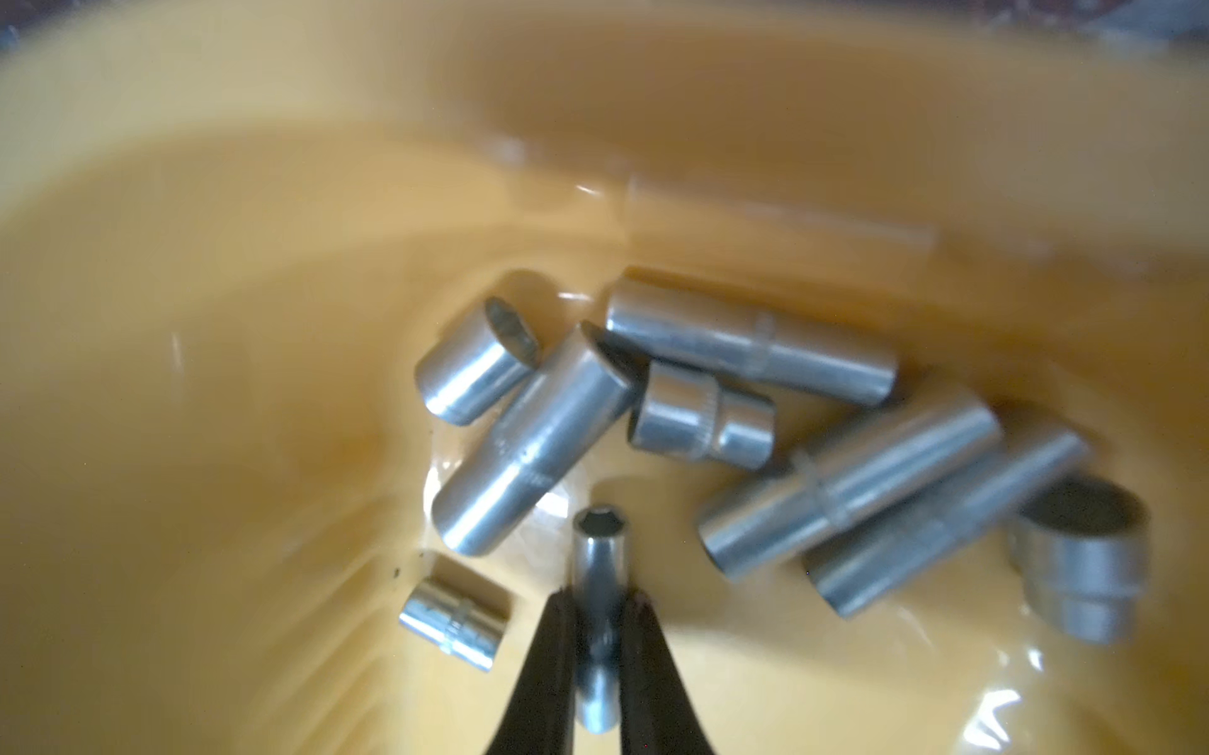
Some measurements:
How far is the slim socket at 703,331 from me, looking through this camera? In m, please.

0.072

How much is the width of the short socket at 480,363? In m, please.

0.014

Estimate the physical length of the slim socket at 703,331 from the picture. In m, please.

0.047

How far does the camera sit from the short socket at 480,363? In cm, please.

7.6

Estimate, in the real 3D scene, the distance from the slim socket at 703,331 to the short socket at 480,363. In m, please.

0.039

